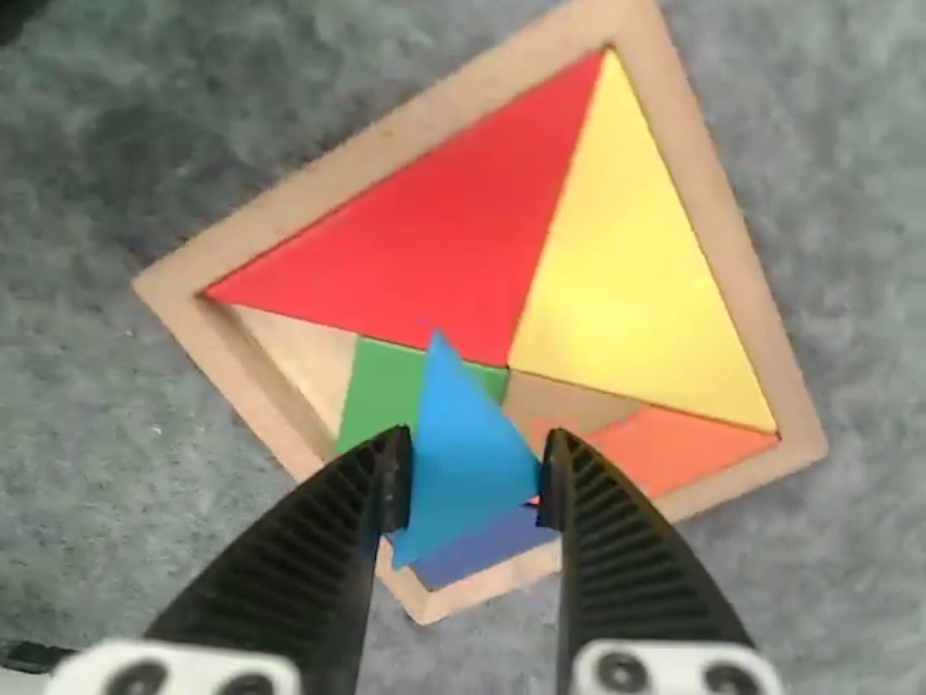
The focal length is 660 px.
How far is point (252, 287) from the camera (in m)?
0.145
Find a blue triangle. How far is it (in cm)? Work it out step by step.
Position in the image: (478, 469)
Edge pixels: (414, 450), (538, 473)
Size in the image = √((538 − 414)² + (473 − 450)²) = 126 px
Physical size ≈ 2.3 cm
Depth = focal length × physical size ÷ size in the image = 660 × 2.3 ÷ 126 = 12.0 cm
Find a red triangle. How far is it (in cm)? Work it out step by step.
Position in the image: (436, 249)
Edge pixels: (400, 170), (509, 347)
Size in the image = √((509 − 400)² + (347 − 170)²) = 208 px
Physical size ≈ 4.6 cm
Depth = focal length × physical size ÷ size in the image = 660 × 4.6 ÷ 208 = 14.6 cm
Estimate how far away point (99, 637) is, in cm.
20.2
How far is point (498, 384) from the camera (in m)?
0.154
